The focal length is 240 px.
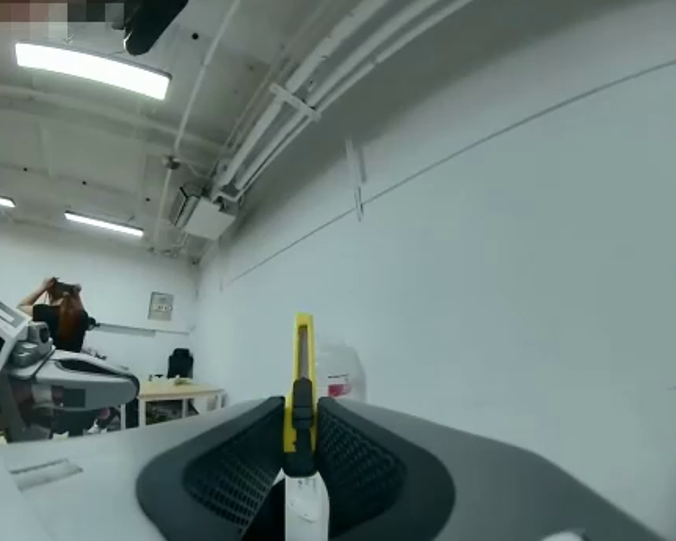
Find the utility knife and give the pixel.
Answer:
[301, 359]

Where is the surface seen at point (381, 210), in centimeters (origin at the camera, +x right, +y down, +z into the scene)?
(24.4, -32.8, 129.4)

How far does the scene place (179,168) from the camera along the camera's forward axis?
246.7 cm

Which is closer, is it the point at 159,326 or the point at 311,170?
the point at 311,170

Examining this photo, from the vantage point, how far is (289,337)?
1662 millimetres

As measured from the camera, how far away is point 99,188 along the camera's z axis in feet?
7.68

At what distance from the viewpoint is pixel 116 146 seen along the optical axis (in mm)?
1905

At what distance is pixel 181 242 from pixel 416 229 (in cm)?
397.7

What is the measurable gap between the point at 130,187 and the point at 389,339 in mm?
3768

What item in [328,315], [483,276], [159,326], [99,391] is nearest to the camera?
[99,391]

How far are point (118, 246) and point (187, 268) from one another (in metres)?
1.44

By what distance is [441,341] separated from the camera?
0.92 metres

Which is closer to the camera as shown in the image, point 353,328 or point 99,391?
point 99,391

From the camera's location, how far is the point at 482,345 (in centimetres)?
79.8

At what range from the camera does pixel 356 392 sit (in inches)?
43.24

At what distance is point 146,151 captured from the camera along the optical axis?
1917mm

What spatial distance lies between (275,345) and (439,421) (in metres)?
1.32

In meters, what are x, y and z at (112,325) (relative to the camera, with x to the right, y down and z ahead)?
(-3.981, 0.936, 3.036)
